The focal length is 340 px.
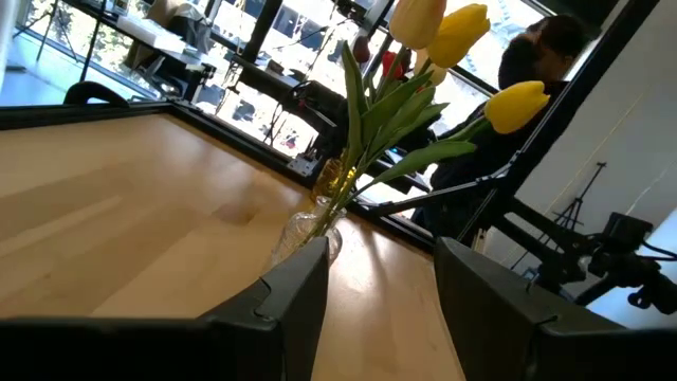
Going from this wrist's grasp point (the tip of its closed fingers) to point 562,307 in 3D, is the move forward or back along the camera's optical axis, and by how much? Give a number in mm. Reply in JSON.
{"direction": "back", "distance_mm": 48}

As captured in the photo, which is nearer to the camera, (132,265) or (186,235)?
(132,265)

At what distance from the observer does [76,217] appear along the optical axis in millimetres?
337

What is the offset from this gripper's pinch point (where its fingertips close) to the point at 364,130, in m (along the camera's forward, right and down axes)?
(0.177, 0.009, -0.072)

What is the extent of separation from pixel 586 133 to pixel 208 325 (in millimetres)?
3959

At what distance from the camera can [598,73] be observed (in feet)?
2.275

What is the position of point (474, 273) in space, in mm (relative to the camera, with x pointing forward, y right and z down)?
(75, 29, 18)

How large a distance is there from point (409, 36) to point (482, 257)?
0.190 meters

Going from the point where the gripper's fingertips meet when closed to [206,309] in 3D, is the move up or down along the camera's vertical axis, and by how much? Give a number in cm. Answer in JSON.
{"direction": "down", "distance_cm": 9.1}

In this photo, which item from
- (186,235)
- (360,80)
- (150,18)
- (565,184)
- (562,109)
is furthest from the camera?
(565,184)

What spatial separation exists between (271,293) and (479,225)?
0.808m

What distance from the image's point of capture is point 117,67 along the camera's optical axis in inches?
121.36

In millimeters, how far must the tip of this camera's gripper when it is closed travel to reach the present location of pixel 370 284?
446

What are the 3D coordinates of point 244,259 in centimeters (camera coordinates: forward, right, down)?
(42.4, -12.0, 8.2)

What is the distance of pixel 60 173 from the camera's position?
383 millimetres

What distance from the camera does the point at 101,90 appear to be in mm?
570

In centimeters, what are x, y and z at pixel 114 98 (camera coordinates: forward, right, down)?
(58.7, -39.2, -16.4)

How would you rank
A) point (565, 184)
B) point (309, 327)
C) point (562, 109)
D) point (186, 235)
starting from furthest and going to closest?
point (565, 184) → point (562, 109) → point (186, 235) → point (309, 327)

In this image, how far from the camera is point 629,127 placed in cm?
310.5

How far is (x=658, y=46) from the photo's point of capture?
291.7 cm

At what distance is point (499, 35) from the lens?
3283mm

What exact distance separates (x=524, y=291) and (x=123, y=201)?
439 millimetres

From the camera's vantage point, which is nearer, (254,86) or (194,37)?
(254,86)

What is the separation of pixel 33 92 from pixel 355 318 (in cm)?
323.3

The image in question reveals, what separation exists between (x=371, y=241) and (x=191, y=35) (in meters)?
2.982

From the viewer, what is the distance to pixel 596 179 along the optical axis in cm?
328.1
